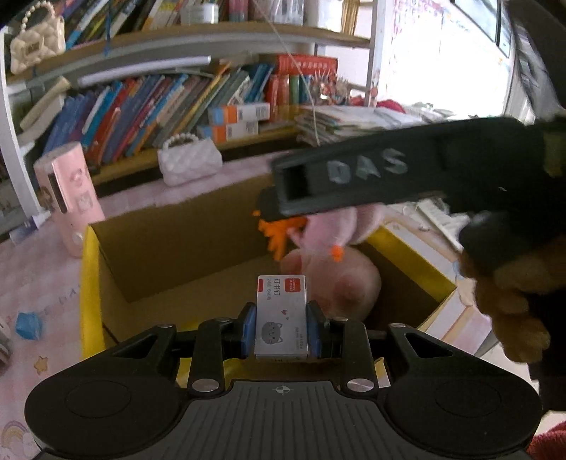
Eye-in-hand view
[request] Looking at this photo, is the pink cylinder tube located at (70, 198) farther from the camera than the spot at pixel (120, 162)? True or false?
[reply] false
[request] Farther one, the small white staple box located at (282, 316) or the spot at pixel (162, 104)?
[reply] the spot at pixel (162, 104)
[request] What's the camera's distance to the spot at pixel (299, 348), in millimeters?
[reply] Maybe 121 mm.
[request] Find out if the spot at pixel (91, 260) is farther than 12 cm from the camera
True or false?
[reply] true
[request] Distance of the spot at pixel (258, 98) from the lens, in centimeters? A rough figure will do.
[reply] Close to 62 cm.
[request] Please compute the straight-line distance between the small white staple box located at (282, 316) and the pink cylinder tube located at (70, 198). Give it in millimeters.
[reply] That's roughly 345 mm.
